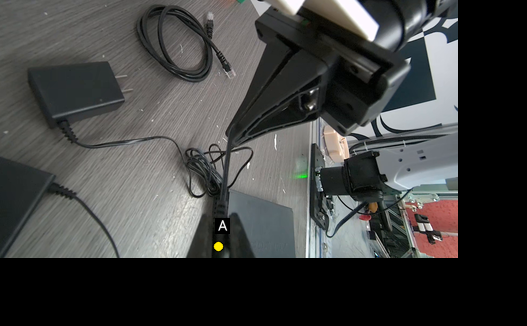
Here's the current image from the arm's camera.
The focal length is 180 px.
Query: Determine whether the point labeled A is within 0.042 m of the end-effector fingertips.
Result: Yes.
